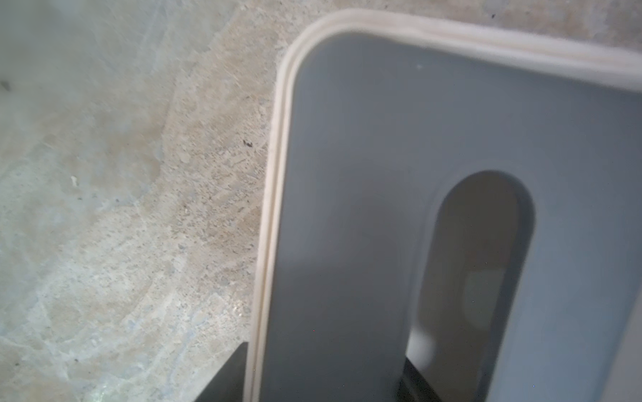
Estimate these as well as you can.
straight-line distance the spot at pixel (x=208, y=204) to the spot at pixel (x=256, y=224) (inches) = 1
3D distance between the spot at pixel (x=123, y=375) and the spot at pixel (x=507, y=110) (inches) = 8
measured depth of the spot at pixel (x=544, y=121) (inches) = 3
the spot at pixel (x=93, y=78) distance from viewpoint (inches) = 5
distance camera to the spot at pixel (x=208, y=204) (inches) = 5
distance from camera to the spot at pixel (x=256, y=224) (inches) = 5
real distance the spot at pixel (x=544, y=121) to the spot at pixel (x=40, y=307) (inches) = 9
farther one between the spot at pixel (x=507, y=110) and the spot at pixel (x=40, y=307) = spot at pixel (x=40, y=307)
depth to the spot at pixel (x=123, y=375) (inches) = 5
